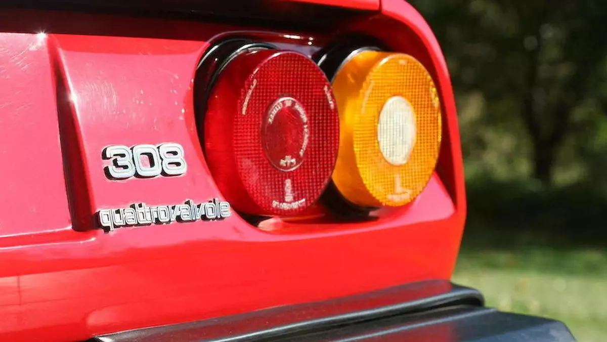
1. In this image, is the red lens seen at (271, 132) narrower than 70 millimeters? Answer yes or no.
no
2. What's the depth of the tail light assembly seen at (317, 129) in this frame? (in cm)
76.8
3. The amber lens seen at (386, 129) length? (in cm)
11.3
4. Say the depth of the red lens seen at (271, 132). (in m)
0.746
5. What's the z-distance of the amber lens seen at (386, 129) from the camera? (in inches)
31.3
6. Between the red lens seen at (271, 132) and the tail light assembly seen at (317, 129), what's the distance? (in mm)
39
